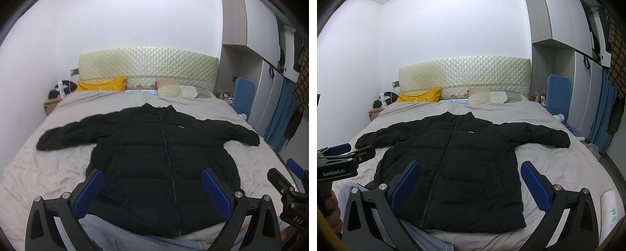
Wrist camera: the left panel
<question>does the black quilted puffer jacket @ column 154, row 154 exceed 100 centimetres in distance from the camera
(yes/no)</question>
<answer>No</answer>
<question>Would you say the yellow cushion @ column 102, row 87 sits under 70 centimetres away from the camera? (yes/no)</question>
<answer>No</answer>
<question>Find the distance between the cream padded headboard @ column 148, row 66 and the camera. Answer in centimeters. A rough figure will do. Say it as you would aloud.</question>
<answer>One hundred seventeen centimetres</answer>
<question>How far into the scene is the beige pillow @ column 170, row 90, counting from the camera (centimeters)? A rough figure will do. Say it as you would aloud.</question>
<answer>One hundred nine centimetres</answer>
